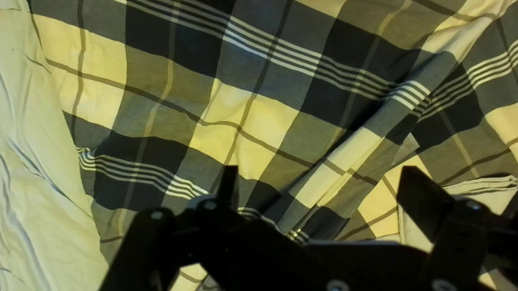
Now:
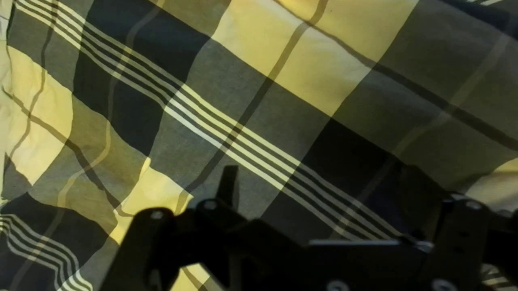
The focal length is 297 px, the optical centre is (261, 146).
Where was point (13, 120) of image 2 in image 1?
[57, 83]
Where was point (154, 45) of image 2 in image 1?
out of view
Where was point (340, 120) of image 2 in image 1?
[343, 18]
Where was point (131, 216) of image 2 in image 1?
[213, 124]
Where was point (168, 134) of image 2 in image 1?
[231, 56]
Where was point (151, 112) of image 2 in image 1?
[210, 43]
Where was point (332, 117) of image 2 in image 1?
[337, 18]
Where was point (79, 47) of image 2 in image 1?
[125, 2]
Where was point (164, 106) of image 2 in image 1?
[222, 36]
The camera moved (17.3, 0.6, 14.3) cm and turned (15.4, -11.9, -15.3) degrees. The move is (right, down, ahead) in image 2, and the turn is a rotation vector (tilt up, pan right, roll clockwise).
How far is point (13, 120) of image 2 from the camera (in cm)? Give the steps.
In image 1: (57, 83)
Lens distortion: small
With the camera's turn undone = (57, 83) rotated by (-15.4, 11.9, 15.3) degrees = (153, 128)
Disparity in x = 153 - 13 = 140 px
Pixels from centre = 153 - 261 = -108 px
Depth = (focal length * move right - pixels from centre * move ahead) / disparity = (297 * 17.3 - (-108) * 14.3) / 140 = (5138.1 - (-1544.4)) / 140 = 6682.5 / 140 = 47.7 cm
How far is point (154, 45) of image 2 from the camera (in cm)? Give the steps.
In image 1: out of view, so can't triangulate
Depth by eye: about 33.5 cm
